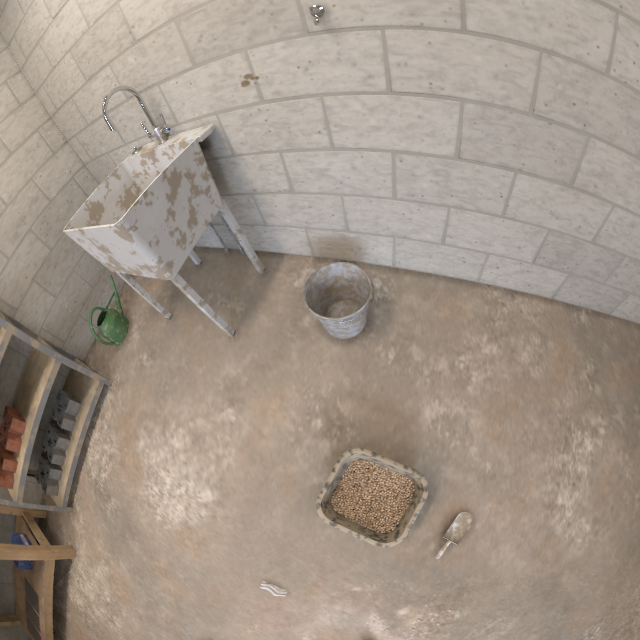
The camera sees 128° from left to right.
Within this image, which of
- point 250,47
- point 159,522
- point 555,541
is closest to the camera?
point 250,47

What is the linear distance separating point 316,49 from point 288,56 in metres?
0.097

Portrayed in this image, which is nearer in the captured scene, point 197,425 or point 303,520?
point 303,520

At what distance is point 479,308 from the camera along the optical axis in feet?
4.076

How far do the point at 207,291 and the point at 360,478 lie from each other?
4.313 ft

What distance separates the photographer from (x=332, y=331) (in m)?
1.246

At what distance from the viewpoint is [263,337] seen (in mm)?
1397

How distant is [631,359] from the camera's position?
34.83 inches

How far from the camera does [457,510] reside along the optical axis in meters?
0.856

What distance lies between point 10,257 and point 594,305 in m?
3.333

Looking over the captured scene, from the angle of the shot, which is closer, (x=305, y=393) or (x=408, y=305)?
(x=305, y=393)

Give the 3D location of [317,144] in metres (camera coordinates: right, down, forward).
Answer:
(-0.009, -0.656, 0.931)

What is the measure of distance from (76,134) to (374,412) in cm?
228.2

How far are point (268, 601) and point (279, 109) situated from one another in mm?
1950

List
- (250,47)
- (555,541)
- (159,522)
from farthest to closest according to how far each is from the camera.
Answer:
(159,522), (555,541), (250,47)

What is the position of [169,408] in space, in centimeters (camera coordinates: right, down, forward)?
(-78.6, 46.2, 130.3)

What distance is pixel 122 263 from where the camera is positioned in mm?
969

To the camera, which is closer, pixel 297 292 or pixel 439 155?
pixel 439 155

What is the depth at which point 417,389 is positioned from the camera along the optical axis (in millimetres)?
1132

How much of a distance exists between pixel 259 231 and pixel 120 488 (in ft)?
5.475

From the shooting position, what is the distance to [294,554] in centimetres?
88.5

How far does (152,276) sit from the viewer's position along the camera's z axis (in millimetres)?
1000

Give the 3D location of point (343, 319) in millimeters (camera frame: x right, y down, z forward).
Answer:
(89, -2, 1075)
